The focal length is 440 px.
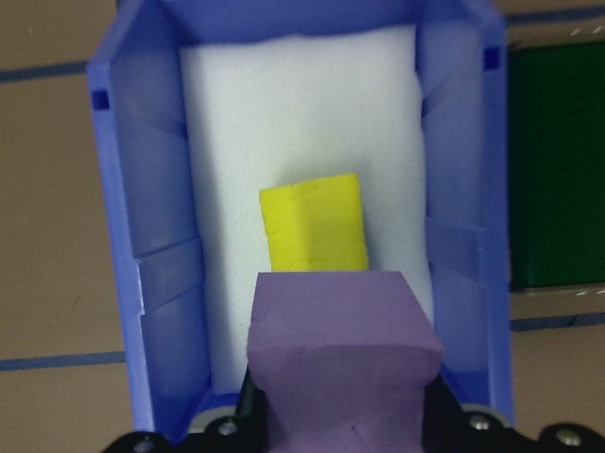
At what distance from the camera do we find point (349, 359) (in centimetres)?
13.1

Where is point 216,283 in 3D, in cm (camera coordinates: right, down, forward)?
(-6.1, 3.9, 29.7)

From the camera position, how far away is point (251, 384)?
0.426 ft

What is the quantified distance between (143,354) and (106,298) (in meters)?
0.12

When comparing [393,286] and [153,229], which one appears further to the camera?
[153,229]

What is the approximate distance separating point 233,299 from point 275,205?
7.9 cm

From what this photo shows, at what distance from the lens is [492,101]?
0.691 ft

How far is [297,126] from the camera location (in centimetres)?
28.3

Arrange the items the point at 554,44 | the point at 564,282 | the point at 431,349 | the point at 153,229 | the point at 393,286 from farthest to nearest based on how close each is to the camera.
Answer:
the point at 564,282, the point at 554,44, the point at 153,229, the point at 393,286, the point at 431,349

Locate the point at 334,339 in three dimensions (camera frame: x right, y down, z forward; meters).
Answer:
(0.008, 0.034, 0.133)

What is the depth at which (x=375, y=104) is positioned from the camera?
11.00 inches

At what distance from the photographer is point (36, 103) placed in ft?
0.98

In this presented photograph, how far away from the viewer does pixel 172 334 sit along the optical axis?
249 millimetres

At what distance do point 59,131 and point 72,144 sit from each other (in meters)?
0.01

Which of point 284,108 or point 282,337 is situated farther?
point 284,108

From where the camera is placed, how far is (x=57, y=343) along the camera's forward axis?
330 mm

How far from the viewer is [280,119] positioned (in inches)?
11.11

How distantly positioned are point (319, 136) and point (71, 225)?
0.19m

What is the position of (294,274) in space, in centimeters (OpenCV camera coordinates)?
(-0.5, 1.9, 17.4)

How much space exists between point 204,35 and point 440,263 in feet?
0.67

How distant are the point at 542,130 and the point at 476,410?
221 millimetres

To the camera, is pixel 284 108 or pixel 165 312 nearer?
pixel 165 312

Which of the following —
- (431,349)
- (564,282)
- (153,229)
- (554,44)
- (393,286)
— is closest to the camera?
(431,349)
